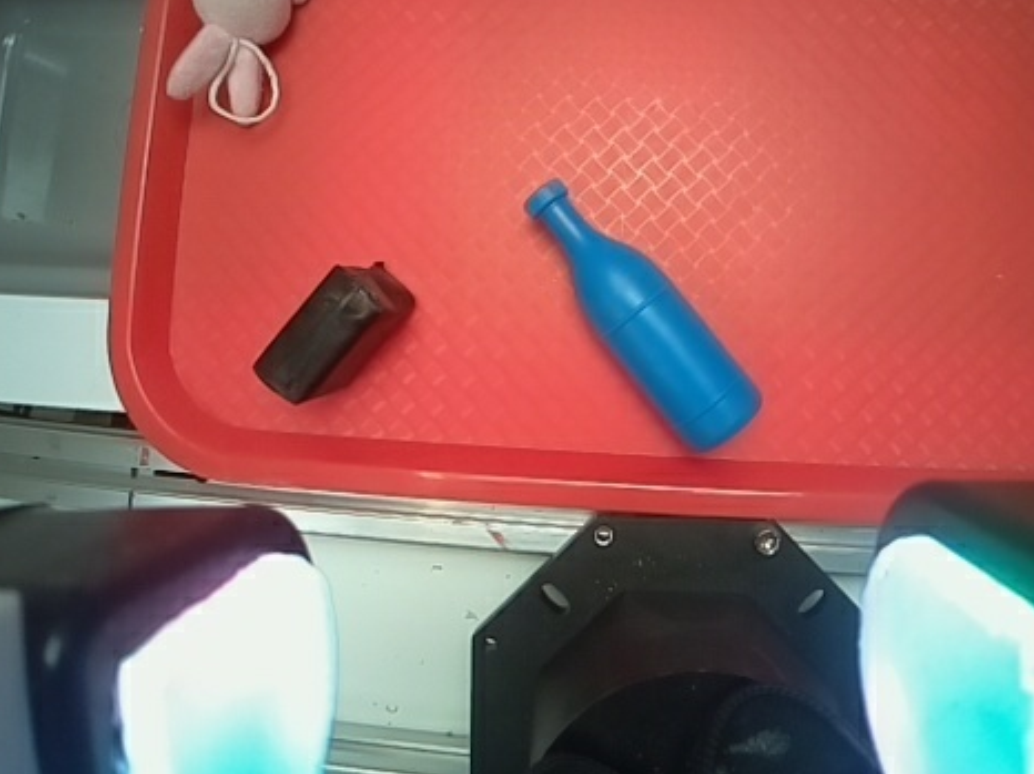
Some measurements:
depth reading for the box: 252 millimeters
the bottle breadth: 33 millimeters
the box at x=333, y=331–the bottle at x=644, y=318 distance: 110 millimeters
the bottle end-to-end length: 118 millimeters
